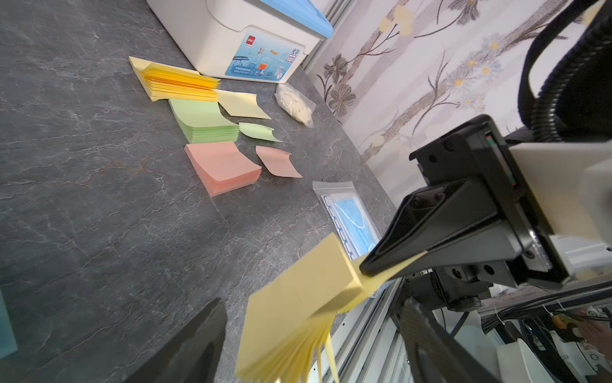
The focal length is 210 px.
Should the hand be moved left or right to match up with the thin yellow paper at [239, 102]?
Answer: Compared with the jaws, the thin yellow paper at [239, 102] is off to the left.
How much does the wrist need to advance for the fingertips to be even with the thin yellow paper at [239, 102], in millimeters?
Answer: Only counting the approach direction, the thin yellow paper at [239, 102] is forward of the fingertip plane by 396 mm.
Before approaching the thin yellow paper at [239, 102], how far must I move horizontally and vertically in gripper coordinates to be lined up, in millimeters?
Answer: The sideways and vertical offset from the gripper's axis to the thin yellow paper at [239, 102] is 144 mm to the left and 40 mm up.
